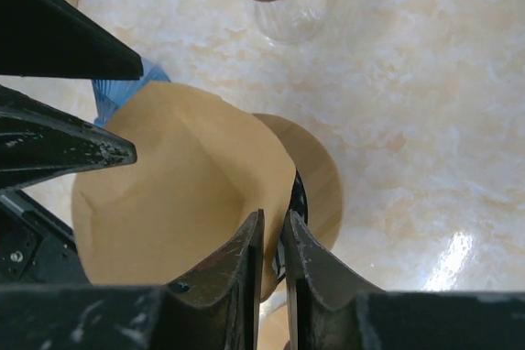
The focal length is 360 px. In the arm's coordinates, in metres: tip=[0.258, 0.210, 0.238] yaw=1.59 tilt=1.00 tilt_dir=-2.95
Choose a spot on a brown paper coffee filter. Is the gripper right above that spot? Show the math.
Brown paper coffee filter: at (149, 217)
Going straight down, the gripper lands at: (274, 219)
Offset right in the picture ≈ -0.062 m
Offset up in the picture ≈ -0.001 m
Picture right, in the arm's axes = (cos(yaw), sin(yaw)) = (cos(1.59), sin(1.59)) = (-0.019, 1.000)
Picture up, in the arm's axes = (-sin(yaw), cos(yaw)) = (-1.000, -0.019)
Move = offset right × picture right + offset up × picture up = -0.062 × (-0.019, 1.000) + (-0.001) × (-1.000, -0.019) = (0.002, -0.062) m
New position = tip + move = (0.258, 0.210) + (0.002, -0.062) = (0.260, 0.148) m
Length of the move = √(0.002² + (-0.062)²) = 0.062 m
Lined up (within 0.02 m)? 0.062 ≥ 0.02, so no
